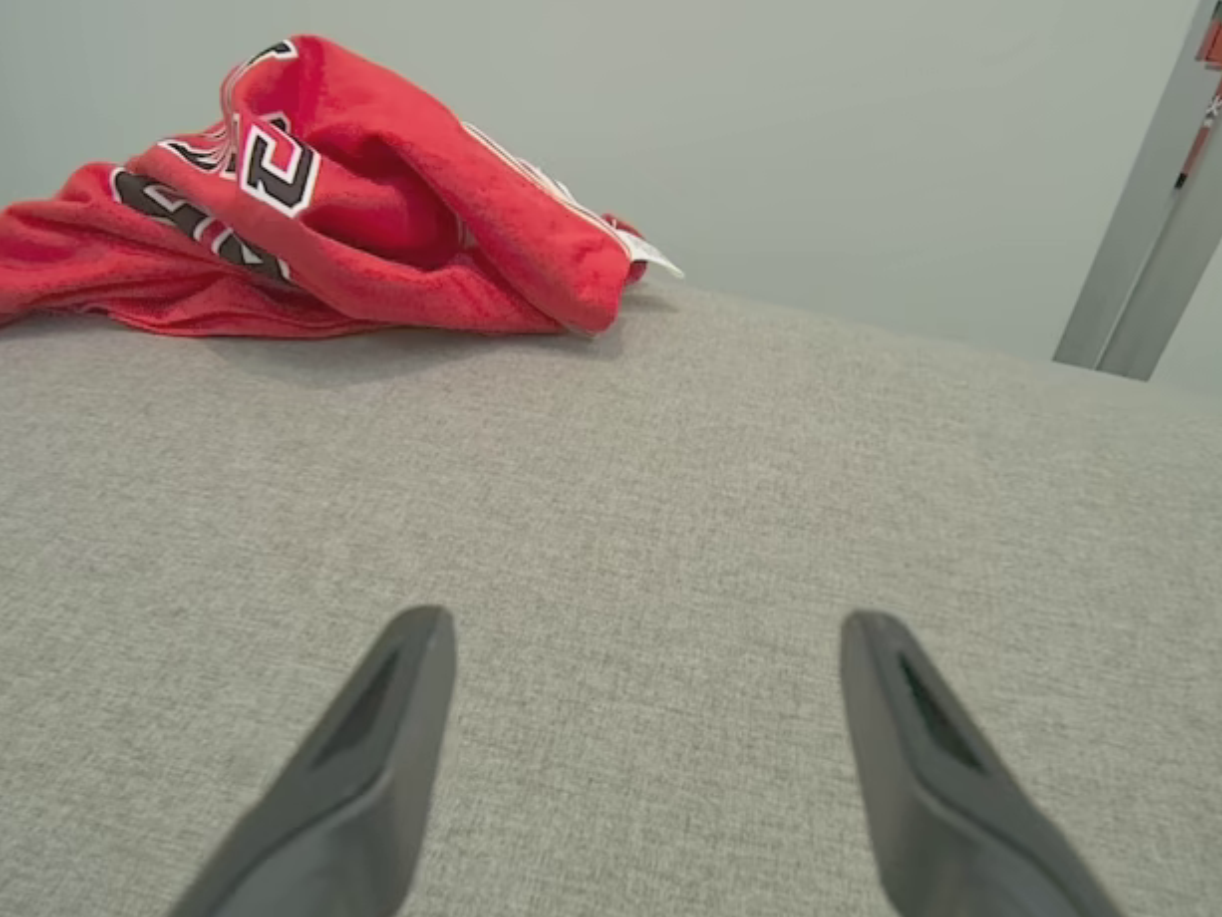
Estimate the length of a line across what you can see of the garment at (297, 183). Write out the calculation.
True size ~ 10.0 cm
Endpoints: (295, 38), (300, 335)
Size in pixels = sqrt((300 - 295)**2 + (335 - 38)**2) = 297 px
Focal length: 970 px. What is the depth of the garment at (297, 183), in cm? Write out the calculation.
Depth = focal length * true size / size in pixels = 970 * 10.0 / 297 = 32.7 cm
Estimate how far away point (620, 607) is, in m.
0.26
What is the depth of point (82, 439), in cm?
29.9
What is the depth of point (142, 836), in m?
0.20
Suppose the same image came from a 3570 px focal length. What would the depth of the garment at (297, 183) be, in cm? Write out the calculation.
Depth = focal length * true size / size in pixels = 3570 * 10.0 / 297 = 120.2 cm
